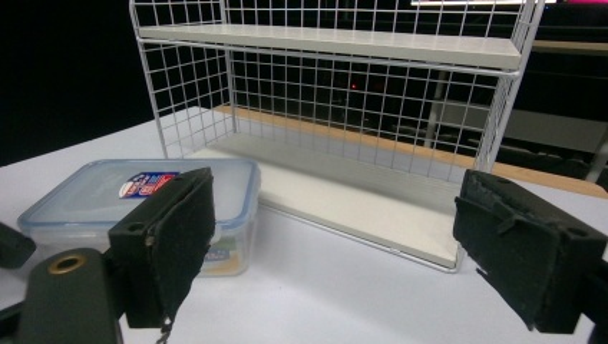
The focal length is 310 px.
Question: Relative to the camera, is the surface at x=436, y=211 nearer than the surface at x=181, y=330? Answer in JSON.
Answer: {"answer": false}

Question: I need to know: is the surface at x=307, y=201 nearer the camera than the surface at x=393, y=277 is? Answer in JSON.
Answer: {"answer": false}

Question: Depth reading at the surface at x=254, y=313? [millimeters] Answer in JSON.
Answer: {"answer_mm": 259}

